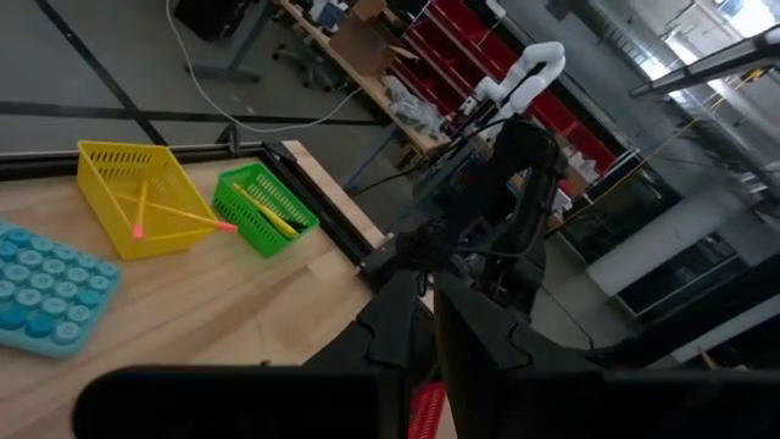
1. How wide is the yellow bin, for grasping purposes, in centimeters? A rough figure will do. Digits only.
12
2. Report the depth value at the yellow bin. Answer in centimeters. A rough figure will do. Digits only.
50
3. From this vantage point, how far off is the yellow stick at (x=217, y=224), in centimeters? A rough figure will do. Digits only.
51
